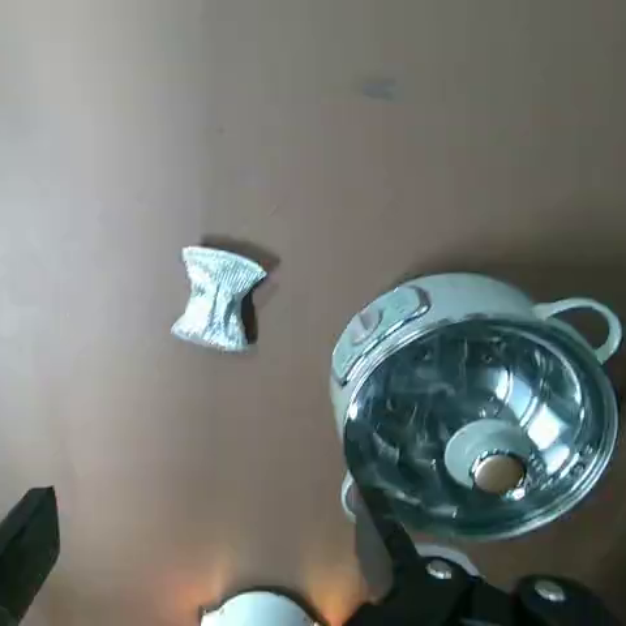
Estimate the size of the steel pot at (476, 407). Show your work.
Actual size ≈ 26.3 cm
Opposite edges: (466, 536), (480, 275)
Apparent size = √((480 − 466)² + (536 − 275)²) = 261 px
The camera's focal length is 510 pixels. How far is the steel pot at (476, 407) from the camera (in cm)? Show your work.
Distance from the camera = focal length × actual size ÷ apparent size = 510 × 26.3 ÷ 261 = 51.4 cm
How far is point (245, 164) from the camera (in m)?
0.534
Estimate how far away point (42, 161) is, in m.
0.557
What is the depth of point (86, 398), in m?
0.656
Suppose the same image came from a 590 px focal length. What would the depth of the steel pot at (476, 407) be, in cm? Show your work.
Distance from the camera = focal length × actual size ÷ apparent size = 590 × 26.3 ÷ 261 = 59.5 cm
